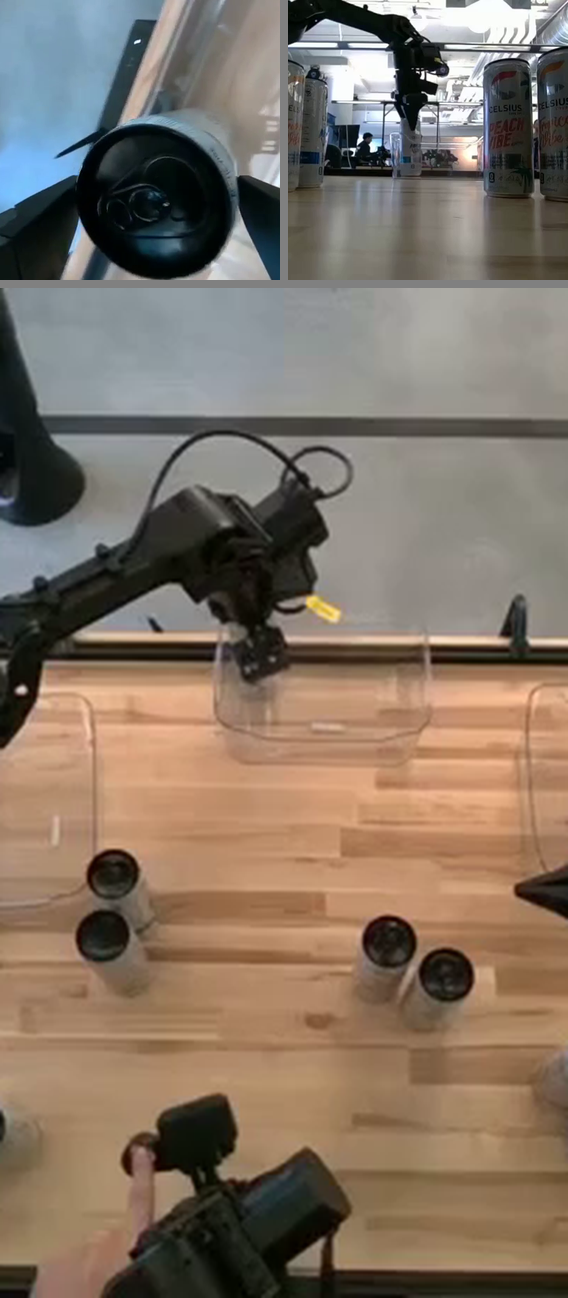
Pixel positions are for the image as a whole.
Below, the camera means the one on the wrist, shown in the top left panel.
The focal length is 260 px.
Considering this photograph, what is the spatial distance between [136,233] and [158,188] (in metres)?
0.019

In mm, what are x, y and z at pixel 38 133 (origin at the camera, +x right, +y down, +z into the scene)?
(-419, -26, 1058)

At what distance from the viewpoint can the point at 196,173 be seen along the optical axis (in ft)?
0.272

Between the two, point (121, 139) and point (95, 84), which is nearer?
point (121, 139)

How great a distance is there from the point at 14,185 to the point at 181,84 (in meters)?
1.124

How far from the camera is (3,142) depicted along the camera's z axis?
1.132 m

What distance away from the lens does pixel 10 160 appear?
1.134 meters

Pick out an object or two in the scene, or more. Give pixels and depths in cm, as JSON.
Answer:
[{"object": "soda can", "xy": [154, 206], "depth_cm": 8.6}]

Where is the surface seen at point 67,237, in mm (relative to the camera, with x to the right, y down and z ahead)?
(-26, 34, 89)

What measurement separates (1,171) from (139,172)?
4.108ft

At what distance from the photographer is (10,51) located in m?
1.046

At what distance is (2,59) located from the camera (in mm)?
1067

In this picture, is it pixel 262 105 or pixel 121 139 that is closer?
pixel 121 139

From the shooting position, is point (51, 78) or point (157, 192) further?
point (51, 78)

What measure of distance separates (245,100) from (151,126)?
0.158m

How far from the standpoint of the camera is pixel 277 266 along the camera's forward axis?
80 millimetres

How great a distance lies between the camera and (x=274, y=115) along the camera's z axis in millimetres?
210

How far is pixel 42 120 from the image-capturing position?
40.83 inches
